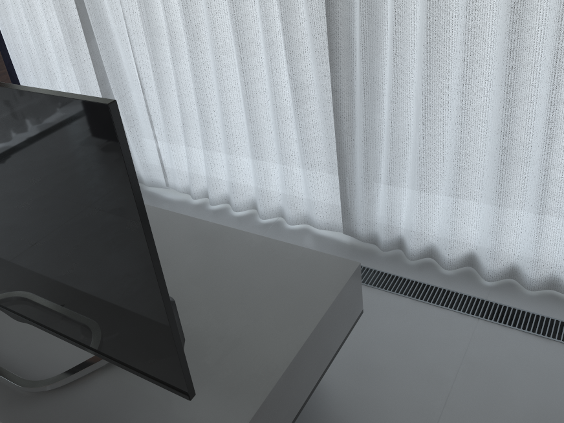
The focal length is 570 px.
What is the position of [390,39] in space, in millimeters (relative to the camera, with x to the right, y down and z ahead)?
(390, -619, 2012)

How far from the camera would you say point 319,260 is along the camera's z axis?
1763 millimetres

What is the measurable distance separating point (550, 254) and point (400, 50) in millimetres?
945

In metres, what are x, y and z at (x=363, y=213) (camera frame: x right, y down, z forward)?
(0.35, 0.01, 2.48)

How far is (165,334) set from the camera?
1188 millimetres

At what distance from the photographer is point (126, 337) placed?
1.29m

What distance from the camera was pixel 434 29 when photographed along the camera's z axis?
1875 millimetres

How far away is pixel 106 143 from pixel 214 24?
5.25 feet

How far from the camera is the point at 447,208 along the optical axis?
226cm

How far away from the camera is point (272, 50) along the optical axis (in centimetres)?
232

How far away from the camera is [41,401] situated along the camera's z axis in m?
1.43

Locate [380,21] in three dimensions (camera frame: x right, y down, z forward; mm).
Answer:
(354, -682, 2003)

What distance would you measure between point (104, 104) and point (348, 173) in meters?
1.64

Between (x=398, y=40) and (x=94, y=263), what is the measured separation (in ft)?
4.37

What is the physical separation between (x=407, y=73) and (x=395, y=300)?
891mm

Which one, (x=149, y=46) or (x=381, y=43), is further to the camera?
(x=149, y=46)

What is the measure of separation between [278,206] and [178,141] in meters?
0.63

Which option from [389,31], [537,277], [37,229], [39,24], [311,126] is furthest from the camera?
[39,24]

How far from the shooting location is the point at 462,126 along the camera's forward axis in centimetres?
203

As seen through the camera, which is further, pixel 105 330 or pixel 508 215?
pixel 508 215

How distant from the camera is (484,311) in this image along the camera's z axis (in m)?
2.26

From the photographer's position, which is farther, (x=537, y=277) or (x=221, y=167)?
(x=221, y=167)

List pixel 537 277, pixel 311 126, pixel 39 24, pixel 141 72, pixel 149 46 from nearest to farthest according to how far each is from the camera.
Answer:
pixel 537 277 → pixel 311 126 → pixel 149 46 → pixel 141 72 → pixel 39 24
